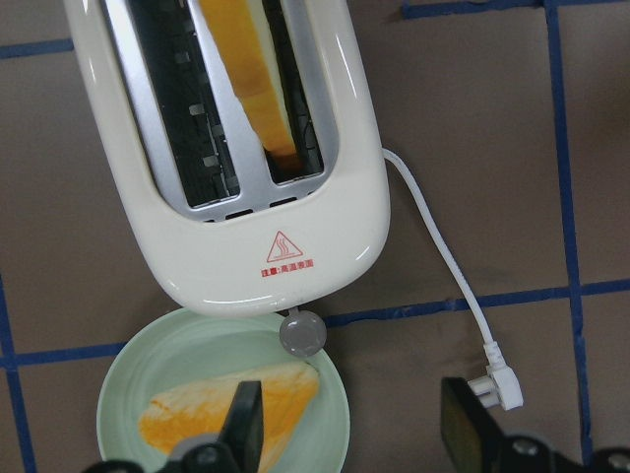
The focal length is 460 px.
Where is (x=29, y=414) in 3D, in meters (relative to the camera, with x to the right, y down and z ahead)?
(-0.239, 0.148, 0.378)

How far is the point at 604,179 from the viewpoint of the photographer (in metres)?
0.38

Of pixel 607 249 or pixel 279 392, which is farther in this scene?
pixel 607 249

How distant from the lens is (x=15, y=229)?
36.7 cm

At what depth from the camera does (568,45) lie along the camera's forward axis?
0.37 metres

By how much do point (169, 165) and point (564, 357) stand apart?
357 millimetres

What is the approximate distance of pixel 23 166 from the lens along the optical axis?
36.4cm

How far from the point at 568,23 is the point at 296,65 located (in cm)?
28.0

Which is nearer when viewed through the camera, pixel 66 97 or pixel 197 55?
pixel 197 55

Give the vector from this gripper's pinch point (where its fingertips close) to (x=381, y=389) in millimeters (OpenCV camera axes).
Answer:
(43, 72, 227)

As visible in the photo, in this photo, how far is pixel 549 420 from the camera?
394 millimetres

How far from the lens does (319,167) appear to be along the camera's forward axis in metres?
0.23

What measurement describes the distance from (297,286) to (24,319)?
0.28m

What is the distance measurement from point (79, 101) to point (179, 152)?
193mm

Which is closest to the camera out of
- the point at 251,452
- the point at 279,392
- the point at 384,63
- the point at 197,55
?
the point at 251,452

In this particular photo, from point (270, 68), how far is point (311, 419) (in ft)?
0.99

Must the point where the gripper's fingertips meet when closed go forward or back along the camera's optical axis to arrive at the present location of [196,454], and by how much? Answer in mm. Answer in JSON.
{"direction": "back", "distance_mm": 53}

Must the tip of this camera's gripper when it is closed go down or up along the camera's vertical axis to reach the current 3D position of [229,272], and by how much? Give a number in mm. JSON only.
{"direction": "up", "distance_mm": 40}

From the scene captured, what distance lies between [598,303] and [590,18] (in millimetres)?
236

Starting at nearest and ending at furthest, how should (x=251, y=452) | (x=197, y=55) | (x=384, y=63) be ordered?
(x=251, y=452) → (x=197, y=55) → (x=384, y=63)

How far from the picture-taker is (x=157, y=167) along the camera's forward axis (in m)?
0.22

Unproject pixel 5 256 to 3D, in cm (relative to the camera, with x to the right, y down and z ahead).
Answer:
(-25.2, 1.6, 36.9)

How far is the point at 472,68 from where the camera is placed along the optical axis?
14.64 inches

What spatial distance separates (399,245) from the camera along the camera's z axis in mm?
379

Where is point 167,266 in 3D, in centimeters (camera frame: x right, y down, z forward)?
(-7.3, 1.5, 22.3)

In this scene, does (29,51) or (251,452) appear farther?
(29,51)

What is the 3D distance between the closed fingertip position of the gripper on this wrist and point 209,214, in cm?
11.1
